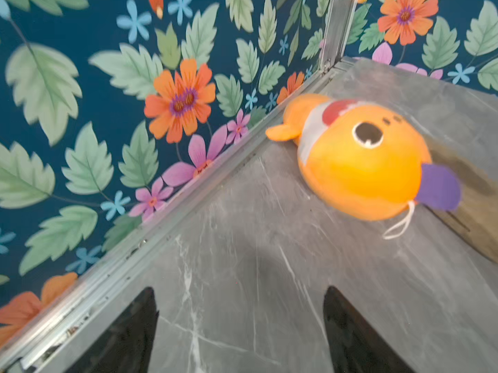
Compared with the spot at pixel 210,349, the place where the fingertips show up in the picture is higher.
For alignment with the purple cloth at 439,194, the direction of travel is right.
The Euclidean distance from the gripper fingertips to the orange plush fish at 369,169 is 5.8 inches.
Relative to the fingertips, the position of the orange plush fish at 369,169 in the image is higher.
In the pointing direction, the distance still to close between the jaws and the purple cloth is 3.5 inches.
